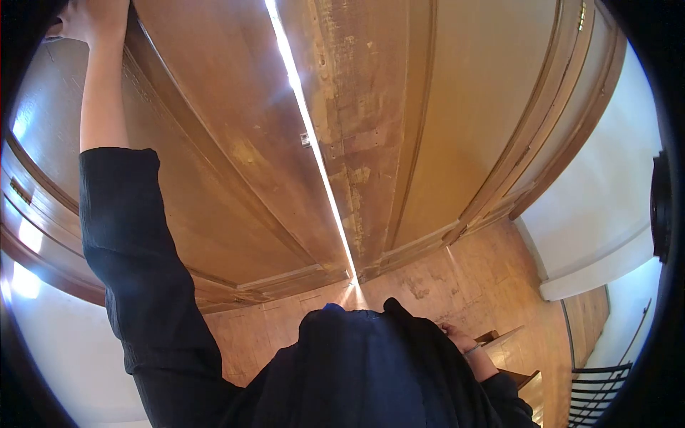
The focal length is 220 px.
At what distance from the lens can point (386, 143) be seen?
321mm

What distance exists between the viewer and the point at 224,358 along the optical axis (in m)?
1.156

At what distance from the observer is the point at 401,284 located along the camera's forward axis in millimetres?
1328

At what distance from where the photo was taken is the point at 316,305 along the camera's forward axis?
1319mm

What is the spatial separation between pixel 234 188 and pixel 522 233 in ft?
6.137

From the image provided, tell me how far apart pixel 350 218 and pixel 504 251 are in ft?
4.874

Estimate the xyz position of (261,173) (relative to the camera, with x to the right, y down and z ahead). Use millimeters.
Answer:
(-122, -59, 351)

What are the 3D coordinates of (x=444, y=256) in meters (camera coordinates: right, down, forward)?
(0.768, 0.338, 1.368)

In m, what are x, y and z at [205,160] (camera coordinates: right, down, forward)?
(-0.204, -0.075, 0.298)

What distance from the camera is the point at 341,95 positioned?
0.745 feet

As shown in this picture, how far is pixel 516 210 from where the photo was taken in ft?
3.972

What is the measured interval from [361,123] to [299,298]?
1340 mm

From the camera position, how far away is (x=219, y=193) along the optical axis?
372mm

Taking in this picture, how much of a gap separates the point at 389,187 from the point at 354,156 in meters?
0.144

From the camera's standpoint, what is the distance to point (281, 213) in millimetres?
490

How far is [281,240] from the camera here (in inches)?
23.84
